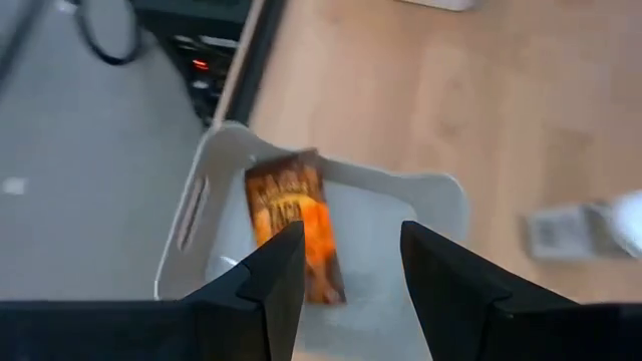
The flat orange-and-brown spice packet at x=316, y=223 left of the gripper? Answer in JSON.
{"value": true}
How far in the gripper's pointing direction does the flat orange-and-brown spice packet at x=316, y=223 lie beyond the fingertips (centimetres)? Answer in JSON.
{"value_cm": 13.2}
